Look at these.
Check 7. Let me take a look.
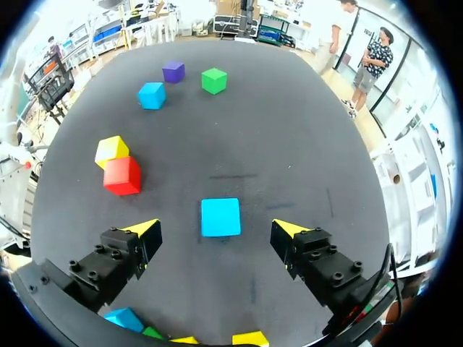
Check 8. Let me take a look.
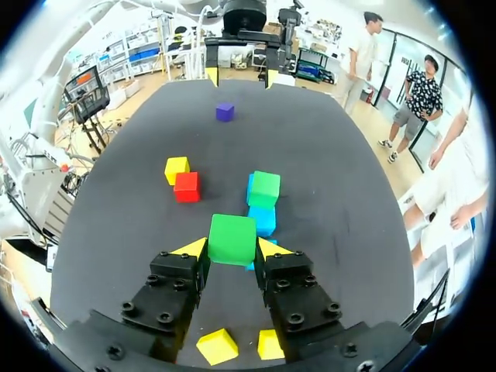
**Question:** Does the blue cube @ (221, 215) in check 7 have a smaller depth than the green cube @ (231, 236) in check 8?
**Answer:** no

